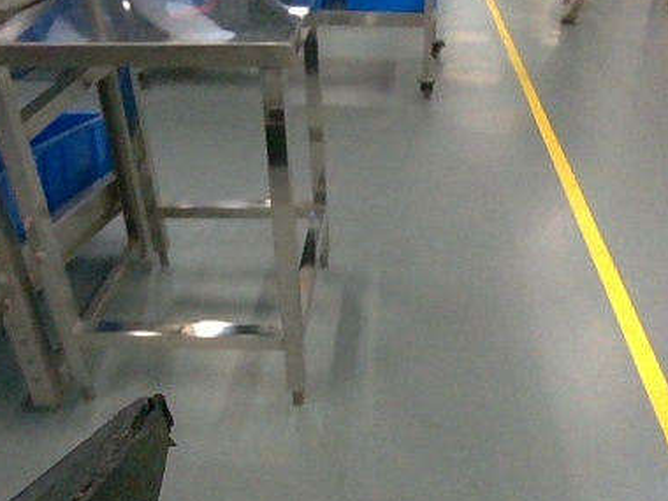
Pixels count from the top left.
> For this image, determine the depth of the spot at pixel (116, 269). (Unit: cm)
~191.2 cm
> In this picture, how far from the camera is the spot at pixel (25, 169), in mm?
~1293 mm
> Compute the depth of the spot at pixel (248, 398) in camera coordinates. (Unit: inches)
~61.6 in
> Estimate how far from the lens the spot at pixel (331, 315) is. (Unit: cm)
~182.5 cm
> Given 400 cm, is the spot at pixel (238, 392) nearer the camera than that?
Yep
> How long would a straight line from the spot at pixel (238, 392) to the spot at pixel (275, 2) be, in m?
~0.829 m
